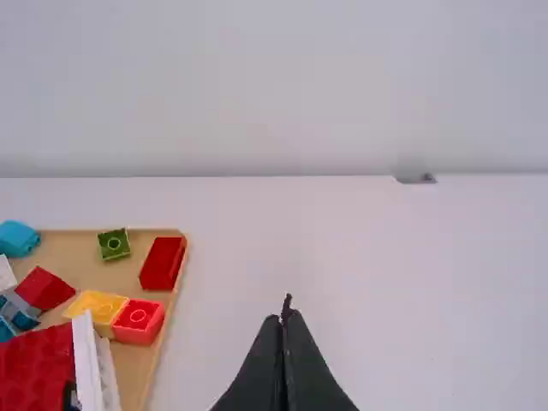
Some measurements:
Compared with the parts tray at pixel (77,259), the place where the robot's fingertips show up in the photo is lower.
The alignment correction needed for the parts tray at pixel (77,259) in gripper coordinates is 24 cm left and 15 cm down.
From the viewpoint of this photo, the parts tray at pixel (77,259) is 38 cm away.
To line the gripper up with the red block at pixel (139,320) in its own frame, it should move 12 cm left and 14 cm down.
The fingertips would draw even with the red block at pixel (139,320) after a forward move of 15 cm.
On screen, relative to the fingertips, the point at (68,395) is lower.
